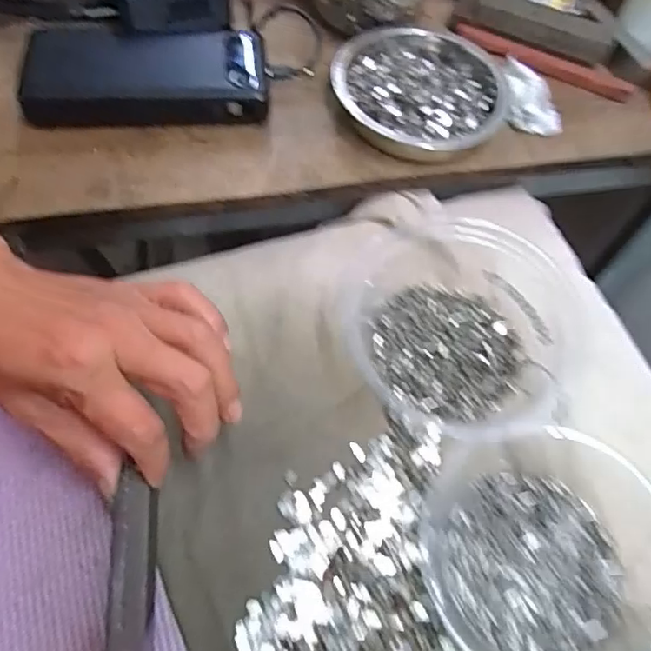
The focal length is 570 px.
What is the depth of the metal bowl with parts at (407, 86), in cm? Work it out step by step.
Endpoints: (332, 94), (508, 94)
True span: about 12.7 cm
Apparent span = 508 - 332 = 176 px
Depth = focal length * true span / apparent span = 570 * 12.7 / 176 = 41.1 cm
